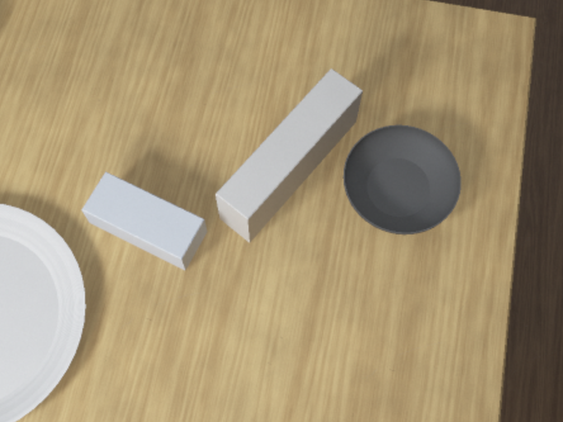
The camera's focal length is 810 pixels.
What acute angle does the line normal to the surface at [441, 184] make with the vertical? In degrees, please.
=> 33
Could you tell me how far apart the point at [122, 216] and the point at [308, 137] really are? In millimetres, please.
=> 157
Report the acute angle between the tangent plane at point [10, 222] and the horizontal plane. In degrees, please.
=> 28
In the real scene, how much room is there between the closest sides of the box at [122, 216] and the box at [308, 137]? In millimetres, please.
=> 15
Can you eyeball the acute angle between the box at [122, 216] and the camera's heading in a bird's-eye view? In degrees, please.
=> 65
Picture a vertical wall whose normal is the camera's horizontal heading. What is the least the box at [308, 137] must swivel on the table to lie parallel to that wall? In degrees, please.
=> 50
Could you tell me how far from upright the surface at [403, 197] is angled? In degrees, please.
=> 90
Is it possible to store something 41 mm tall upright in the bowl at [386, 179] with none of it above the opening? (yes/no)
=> no
